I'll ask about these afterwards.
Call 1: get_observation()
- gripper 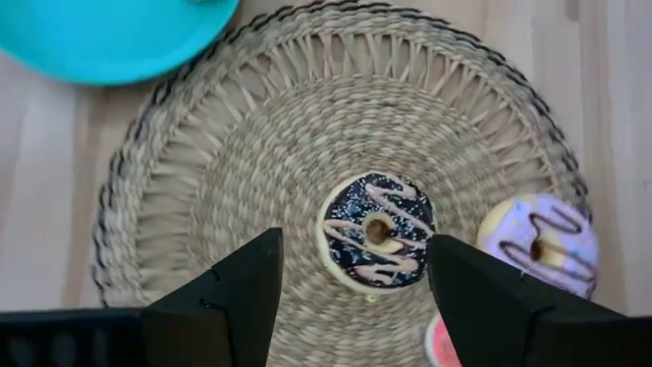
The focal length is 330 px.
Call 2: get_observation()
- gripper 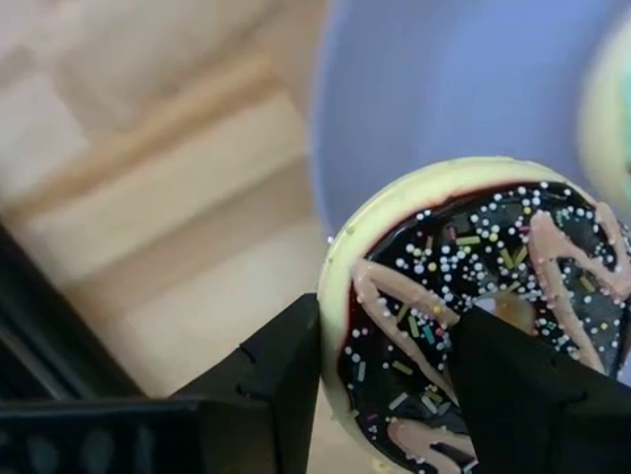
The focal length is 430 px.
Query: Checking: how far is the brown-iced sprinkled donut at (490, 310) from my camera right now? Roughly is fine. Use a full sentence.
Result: From the lens, the brown-iced sprinkled donut at (490, 310) is about 9 cm away.
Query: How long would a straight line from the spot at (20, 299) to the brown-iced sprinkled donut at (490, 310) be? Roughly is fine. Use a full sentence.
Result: From the spot at (20, 299) to the brown-iced sprinkled donut at (490, 310) it is 22 cm.
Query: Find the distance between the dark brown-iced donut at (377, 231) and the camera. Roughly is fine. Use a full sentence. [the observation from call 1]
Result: Measured from the camera, the dark brown-iced donut at (377, 231) is 22 cm away.
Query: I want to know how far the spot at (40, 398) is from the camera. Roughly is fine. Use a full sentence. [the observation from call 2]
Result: The z-distance from the camera to the spot at (40, 398) is 23 cm.
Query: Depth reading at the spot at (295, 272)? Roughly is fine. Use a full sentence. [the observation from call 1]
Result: Relative to the camera, the spot at (295, 272) sits at a depth of 24 cm.
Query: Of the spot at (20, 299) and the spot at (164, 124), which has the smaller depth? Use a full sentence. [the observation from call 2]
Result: In the depth comparison of the spot at (20, 299) and the spot at (164, 124), the closer one is the spot at (164, 124).
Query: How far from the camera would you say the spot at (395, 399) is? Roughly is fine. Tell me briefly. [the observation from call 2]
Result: The depth of the spot at (395, 399) is 9 cm.
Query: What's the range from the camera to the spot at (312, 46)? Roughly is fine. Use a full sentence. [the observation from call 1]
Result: The range from the camera to the spot at (312, 46) is 26 cm.
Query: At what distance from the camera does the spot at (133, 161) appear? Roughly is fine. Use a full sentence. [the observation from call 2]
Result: The camera sees the spot at (133, 161) at a depth of 18 cm.
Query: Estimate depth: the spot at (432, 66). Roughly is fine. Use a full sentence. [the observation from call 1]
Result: The distance from the camera to the spot at (432, 66) is 27 cm.
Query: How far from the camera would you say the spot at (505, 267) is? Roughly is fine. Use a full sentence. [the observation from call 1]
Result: The range from the camera to the spot at (505, 267) is 8 cm.
